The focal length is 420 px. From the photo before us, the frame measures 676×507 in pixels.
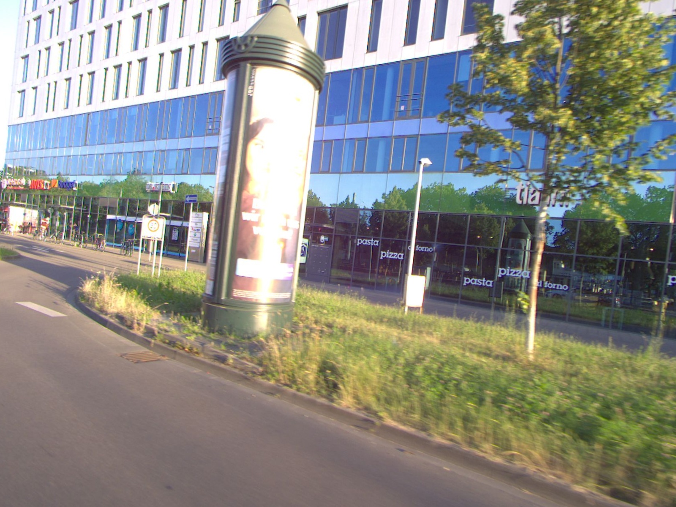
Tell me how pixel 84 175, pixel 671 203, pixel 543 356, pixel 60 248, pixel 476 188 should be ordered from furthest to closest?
pixel 84 175 → pixel 60 248 → pixel 476 188 → pixel 671 203 → pixel 543 356

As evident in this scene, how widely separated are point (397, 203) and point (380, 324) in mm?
11879

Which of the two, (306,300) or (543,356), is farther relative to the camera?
(306,300)

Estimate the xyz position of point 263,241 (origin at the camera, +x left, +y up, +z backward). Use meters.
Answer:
(1.13, 0.17, -6.31)

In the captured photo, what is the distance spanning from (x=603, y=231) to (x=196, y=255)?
24108mm

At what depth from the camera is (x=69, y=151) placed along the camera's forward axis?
36864 millimetres

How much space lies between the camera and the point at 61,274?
41.9ft

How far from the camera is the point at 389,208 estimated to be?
19973 millimetres

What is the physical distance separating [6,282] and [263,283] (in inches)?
301

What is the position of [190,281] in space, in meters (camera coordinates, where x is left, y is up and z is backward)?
(4.08, -0.75, -11.45)

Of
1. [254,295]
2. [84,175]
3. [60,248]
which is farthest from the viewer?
[84,175]

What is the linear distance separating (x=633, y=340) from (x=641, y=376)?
24.4 ft

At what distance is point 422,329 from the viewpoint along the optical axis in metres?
8.84

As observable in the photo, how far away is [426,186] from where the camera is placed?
19.0 m

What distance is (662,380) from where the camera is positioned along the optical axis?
653 cm

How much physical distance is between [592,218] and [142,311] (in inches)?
609

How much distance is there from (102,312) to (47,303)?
1780mm

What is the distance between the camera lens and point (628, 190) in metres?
6.23

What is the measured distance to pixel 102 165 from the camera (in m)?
33.7

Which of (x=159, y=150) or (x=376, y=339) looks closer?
(x=376, y=339)

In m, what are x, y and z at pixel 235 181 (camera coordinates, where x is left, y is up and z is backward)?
(1.53, 1.02, -6.23)

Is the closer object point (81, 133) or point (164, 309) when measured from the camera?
point (164, 309)

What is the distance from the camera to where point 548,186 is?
21.9ft
